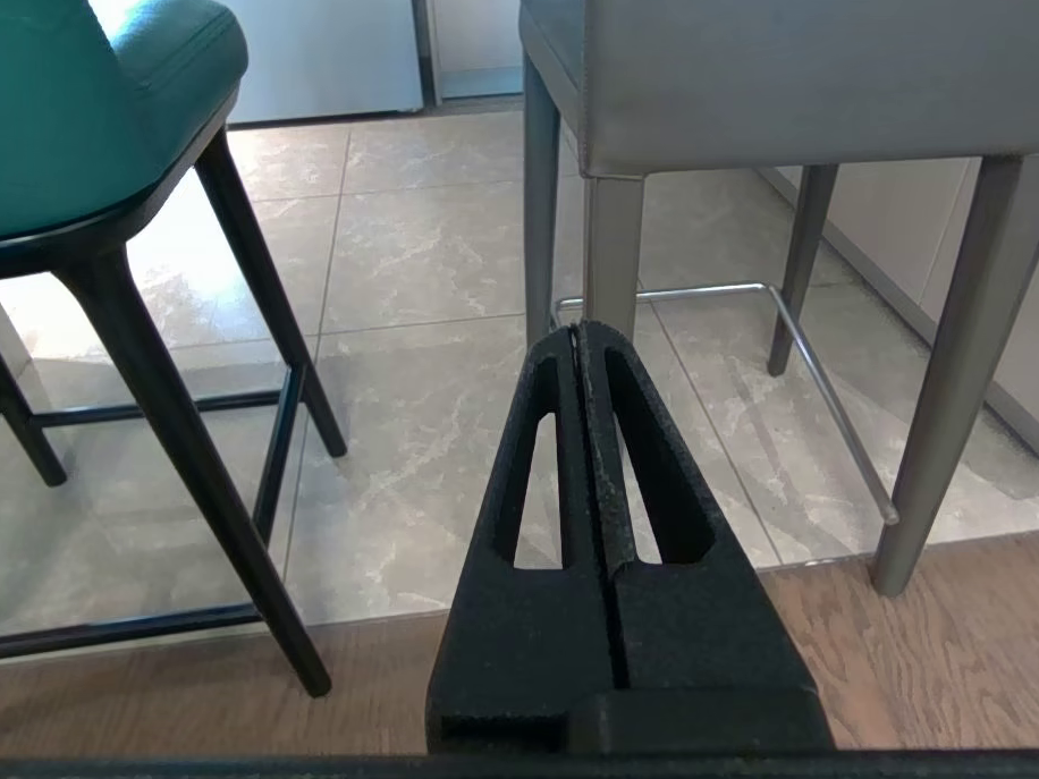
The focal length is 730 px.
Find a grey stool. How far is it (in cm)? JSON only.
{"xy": [714, 66], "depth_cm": 48.4}
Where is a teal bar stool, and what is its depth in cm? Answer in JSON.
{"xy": [2, 125], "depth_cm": 40.5}
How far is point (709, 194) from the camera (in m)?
1.717
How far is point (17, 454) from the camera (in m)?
1.094
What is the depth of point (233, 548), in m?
0.666
